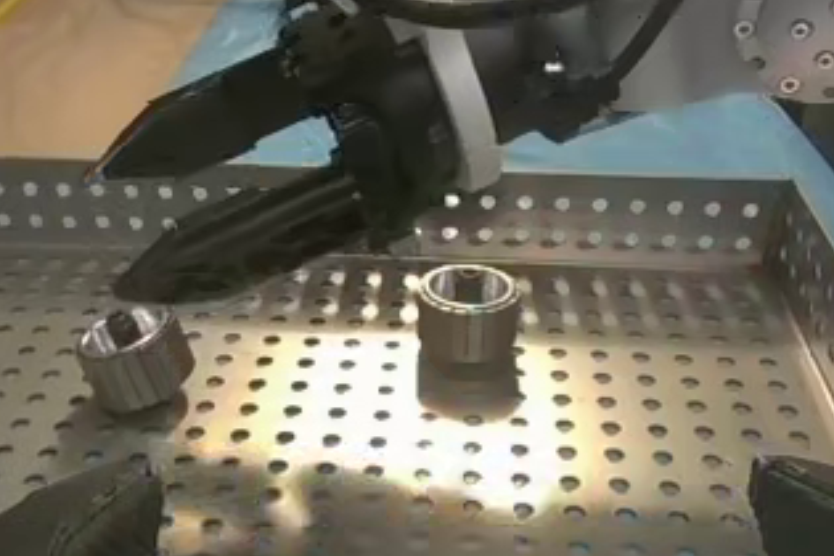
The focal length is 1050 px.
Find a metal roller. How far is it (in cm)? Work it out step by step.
Location: (136, 353)
Edges: (86, 374), (186, 341)
Span in the image = sqrt((186 - 86)**2 + (374 - 341)**2) = 105 px
Physical span ~ 3.4 cm
Depth = focal length * physical span / span in the image = 1050 * 3.4 / 105 = 34.0 cm
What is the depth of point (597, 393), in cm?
34.1
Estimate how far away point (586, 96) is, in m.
0.291
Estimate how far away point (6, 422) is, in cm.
33.6
